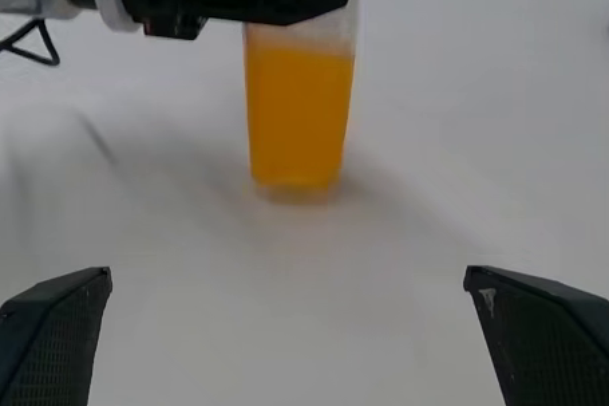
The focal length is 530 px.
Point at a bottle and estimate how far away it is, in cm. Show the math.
Pixel: (300, 66)
Opposite edges: (245, 50), (353, 52)
Size in the image = sqrt((353 - 245)**2 + (52 - 50)**2) = 108 px
Actual size ~ 5.5 cm
Depth = focal length * actual size / size in the image = 530 * 5.5 / 108 = 27.0 cm
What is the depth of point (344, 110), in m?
0.291
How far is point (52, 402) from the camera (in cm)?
7.2
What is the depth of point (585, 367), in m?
0.069
